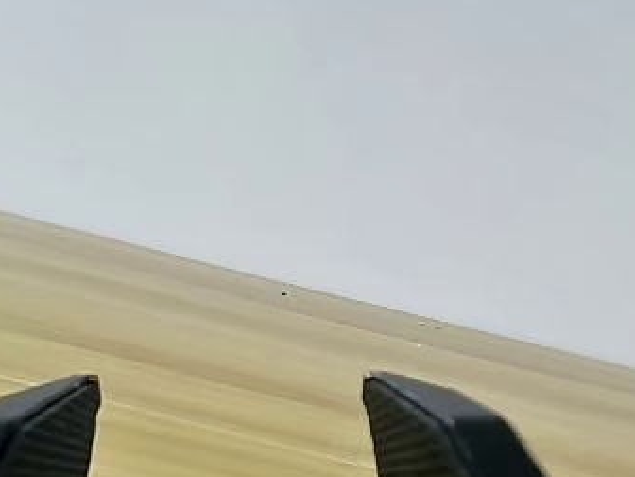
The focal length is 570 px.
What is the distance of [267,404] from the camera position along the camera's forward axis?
31.7 cm

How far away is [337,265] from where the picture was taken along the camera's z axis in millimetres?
578

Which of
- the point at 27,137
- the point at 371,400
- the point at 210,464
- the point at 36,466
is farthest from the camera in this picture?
the point at 27,137

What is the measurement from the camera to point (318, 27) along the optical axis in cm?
53.2

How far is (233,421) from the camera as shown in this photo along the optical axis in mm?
286

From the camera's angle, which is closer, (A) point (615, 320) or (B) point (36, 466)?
(B) point (36, 466)

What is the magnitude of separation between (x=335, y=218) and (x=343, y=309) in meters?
0.090

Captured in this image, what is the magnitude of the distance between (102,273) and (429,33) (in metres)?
0.351

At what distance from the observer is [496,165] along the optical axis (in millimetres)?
567

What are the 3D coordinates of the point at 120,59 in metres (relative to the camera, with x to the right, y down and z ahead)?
(-0.179, -0.161, 0.521)

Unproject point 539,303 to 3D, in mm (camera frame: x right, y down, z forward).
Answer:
(211, 66, 595)

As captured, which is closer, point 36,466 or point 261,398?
point 36,466

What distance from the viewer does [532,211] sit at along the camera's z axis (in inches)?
22.70

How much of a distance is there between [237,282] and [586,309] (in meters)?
0.336

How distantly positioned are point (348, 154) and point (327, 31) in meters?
0.105

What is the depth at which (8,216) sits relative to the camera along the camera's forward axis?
564mm

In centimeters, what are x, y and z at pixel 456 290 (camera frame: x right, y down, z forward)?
(13.3, 5.3, 58.9)

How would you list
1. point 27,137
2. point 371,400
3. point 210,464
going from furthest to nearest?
point 27,137, point 210,464, point 371,400

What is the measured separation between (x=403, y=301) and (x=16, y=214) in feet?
1.317

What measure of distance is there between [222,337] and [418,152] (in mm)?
260

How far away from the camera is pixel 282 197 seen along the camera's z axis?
559mm

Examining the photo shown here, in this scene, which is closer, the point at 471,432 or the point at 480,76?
the point at 471,432

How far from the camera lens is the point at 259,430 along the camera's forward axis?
0.931ft
